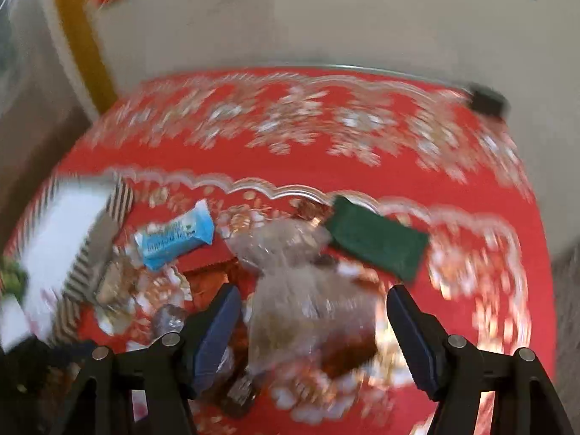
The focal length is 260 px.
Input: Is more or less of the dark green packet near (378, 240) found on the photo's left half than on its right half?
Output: Less.
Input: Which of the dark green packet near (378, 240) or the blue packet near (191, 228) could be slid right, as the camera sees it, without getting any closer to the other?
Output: The dark green packet.
